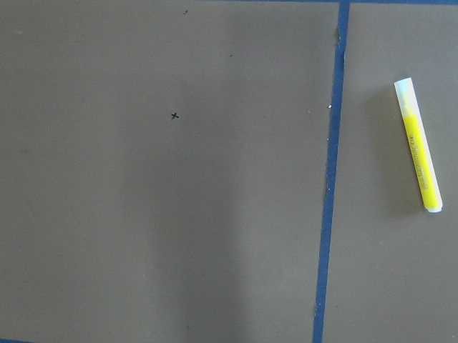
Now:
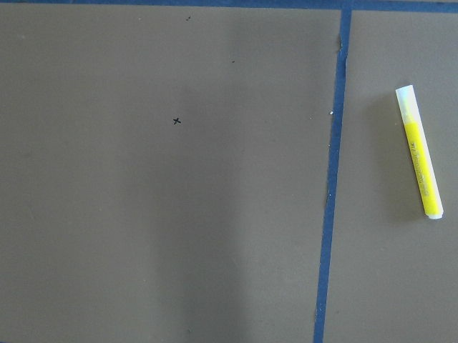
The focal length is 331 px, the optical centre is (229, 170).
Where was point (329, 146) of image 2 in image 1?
[328, 140]
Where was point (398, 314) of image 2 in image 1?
[397, 308]
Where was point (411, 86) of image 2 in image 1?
[409, 79]
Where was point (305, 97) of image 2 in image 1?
[304, 91]
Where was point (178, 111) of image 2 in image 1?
[176, 105]
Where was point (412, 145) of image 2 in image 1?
[411, 138]
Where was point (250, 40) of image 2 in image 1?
[247, 34]
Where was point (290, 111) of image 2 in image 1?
[289, 105]
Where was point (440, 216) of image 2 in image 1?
[439, 210]
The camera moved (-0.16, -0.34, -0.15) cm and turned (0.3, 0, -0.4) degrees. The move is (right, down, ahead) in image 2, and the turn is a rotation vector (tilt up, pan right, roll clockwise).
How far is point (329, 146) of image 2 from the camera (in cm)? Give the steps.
In image 1: (328, 140)
Lens distortion: small
With the camera's turn undone = (328, 140) rotated by (-0.3, 0, 0.4) degrees = (328, 142)
Shift in y = 142 - 146 = -4 px, too small to triangulate
Depth ≈ 33.6 cm
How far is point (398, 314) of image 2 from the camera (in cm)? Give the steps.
In image 1: (397, 308)
Lens distortion: small
With the camera's turn undone = (397, 308) rotated by (-0.3, 0, 0.4) degrees = (396, 311)
Shift in y = 311 - 314 = -3 px, too small to triangulate
Depth ≈ 34.0 cm
